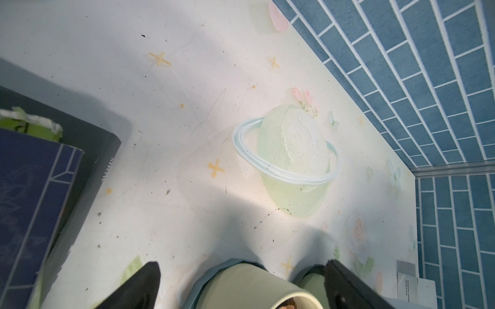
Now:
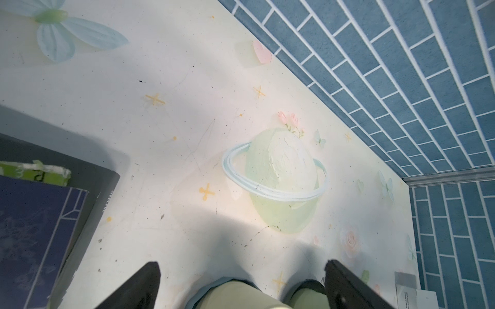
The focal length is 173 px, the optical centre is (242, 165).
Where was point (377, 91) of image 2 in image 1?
[399, 71]
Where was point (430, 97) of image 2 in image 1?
[455, 80]
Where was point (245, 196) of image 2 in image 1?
[256, 176]
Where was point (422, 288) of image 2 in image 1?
[421, 277]
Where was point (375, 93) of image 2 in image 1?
[396, 73]
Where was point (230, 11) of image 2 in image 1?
out of view
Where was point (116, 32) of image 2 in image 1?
out of view
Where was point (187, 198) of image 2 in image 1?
[195, 173]
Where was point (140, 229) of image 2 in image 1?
[143, 203]
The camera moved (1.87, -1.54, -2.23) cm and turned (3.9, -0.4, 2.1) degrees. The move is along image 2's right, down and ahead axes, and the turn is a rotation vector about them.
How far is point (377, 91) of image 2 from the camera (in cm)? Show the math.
Match in image 1: (399, 71)
Lens distortion: small, but non-square pixels can throw off triangulation
Depth by eye ≈ 42.9 cm
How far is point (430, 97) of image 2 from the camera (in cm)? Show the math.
Match in image 1: (455, 80)
Lens distortion: small, but non-square pixels can throw off triangulation
Depth by eye ≈ 41.5 cm
